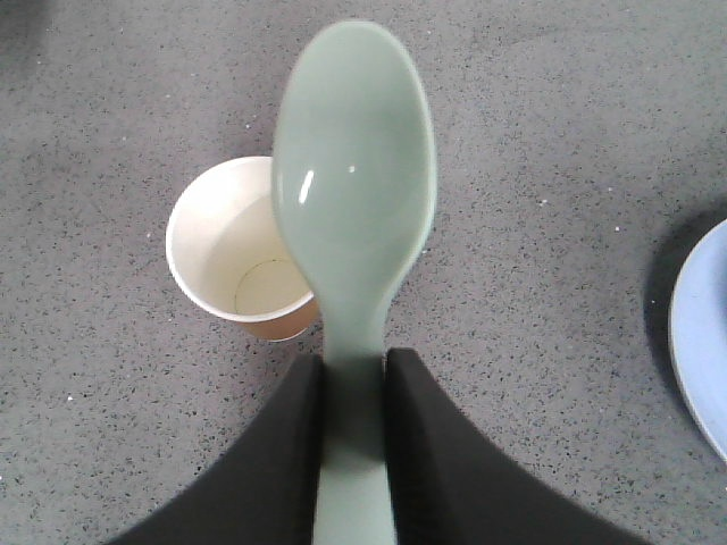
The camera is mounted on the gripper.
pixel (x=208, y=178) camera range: 12in
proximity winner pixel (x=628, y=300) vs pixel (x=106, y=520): Pixel (x=106, y=520)
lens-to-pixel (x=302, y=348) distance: 15in
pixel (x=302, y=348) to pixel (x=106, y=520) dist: 6in
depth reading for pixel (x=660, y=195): 17in
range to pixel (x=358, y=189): 6in
